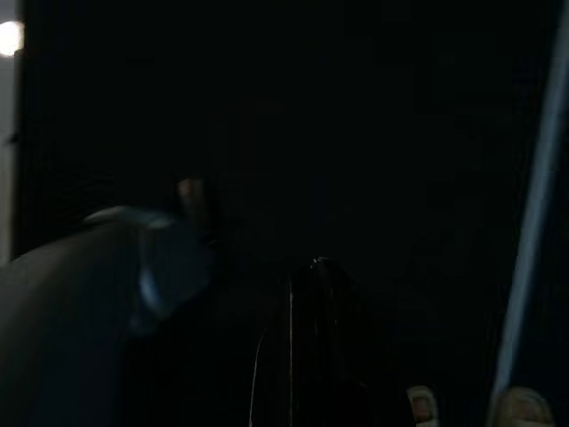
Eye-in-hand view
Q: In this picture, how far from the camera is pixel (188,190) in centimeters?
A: 62.3
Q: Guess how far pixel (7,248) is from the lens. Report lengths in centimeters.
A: 64.1
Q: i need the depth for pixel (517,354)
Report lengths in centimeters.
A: 68.1
